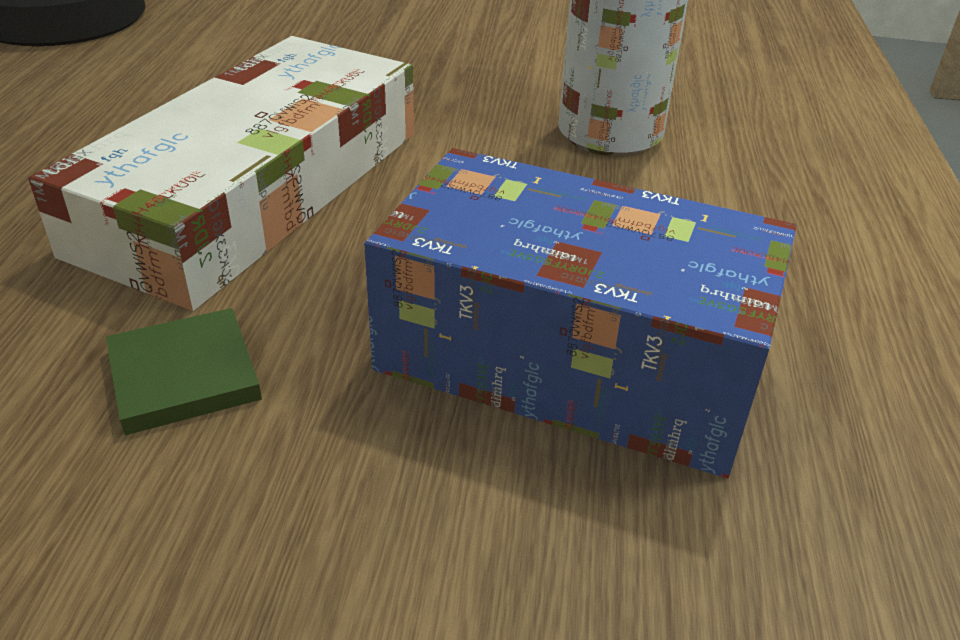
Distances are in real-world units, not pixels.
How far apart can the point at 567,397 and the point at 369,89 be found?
24.4cm

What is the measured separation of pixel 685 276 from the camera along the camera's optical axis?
33.1cm

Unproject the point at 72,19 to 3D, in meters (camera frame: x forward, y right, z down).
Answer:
(0.647, -0.303, -0.223)

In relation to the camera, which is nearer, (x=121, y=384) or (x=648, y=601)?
(x=648, y=601)

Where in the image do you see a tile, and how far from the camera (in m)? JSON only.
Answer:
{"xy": [180, 370], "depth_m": 0.370}

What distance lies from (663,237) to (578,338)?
2.31 inches

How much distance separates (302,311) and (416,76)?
10.97 inches

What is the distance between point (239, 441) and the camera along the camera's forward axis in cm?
35.2

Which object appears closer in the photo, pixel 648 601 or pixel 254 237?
pixel 648 601

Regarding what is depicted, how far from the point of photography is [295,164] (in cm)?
45.3

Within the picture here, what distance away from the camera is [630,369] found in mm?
330

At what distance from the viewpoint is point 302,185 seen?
0.47m

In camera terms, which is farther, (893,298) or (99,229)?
(893,298)

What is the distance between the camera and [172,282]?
40.9 centimetres

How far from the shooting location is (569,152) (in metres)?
0.55

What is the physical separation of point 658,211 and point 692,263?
3.8 cm

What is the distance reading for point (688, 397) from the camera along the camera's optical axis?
1.072 ft

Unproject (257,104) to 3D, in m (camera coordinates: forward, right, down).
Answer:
(0.482, -0.123, -0.119)
